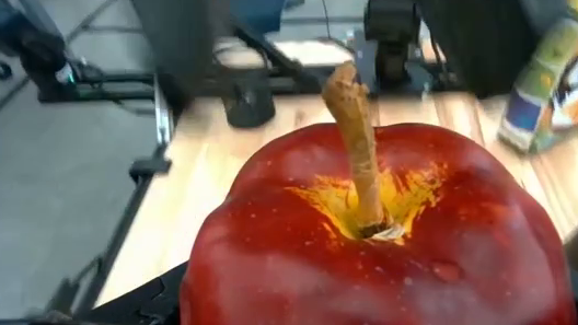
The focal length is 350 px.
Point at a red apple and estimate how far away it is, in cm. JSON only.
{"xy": [373, 260], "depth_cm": 5.8}
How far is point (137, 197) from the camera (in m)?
0.495
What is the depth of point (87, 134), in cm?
189.5
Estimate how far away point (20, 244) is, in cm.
146.3
